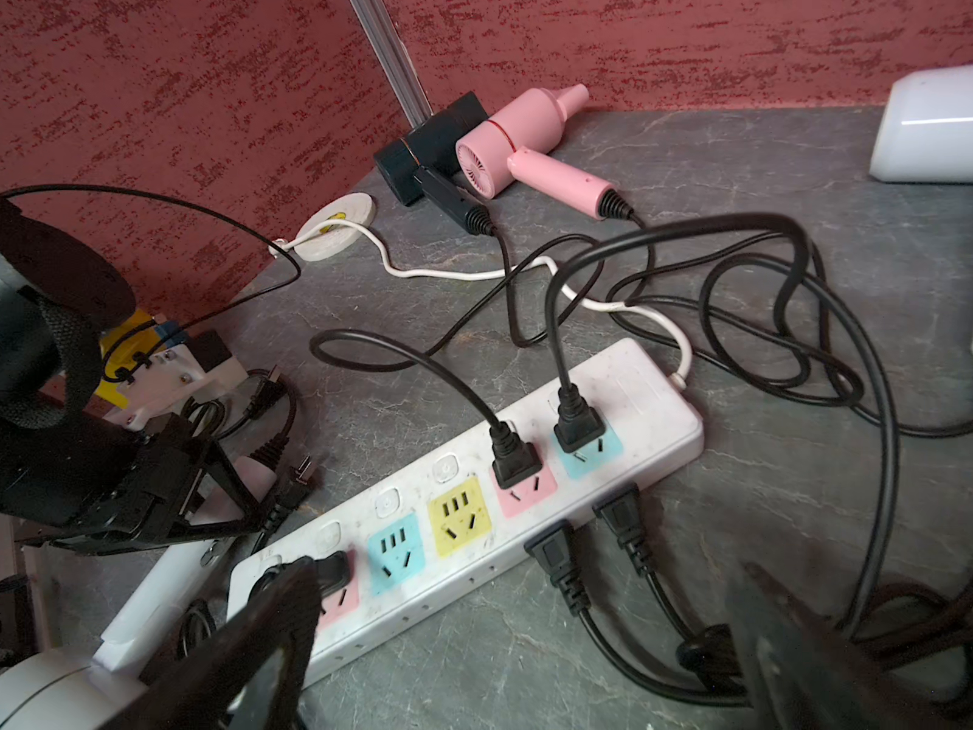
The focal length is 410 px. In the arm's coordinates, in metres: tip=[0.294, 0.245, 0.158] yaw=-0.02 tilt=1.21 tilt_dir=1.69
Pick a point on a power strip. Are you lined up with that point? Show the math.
Power strip: pixel (633, 385)
Spot straight below the gripper: (622, 670)
Offset right in the image ≈ 0.030 m
Offset up in the image ≈ 0.130 m
Image right, in the arm's axes = (cos(yaw), sin(yaw)) = (cos(-0.02), sin(-0.02)) = (1.000, -0.020)
Image up, in the arm's axes = (-sin(yaw), cos(yaw)) = (0.020, 1.000)
Move = offset right × image right + offset up × image up = 0.030 × (1.000, -0.020) + 0.130 × (0.020, 1.000) = (0.033, 0.129) m
New position = tip + move = (0.294, 0.245) + (0.033, 0.129) = (0.327, 0.374) m
Distance to move = √(0.033² + 0.129²) = 0.133 m
Lined up (within 0.02 m)? 0.133 ≥ 0.02, so no
